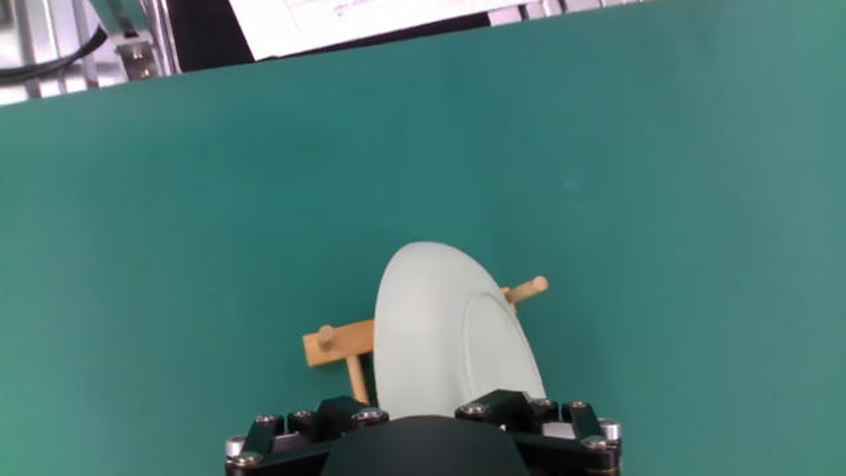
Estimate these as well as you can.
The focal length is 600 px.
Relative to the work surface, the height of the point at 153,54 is 16mm.
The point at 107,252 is 0mm above the work surface.
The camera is 440mm above the work surface.
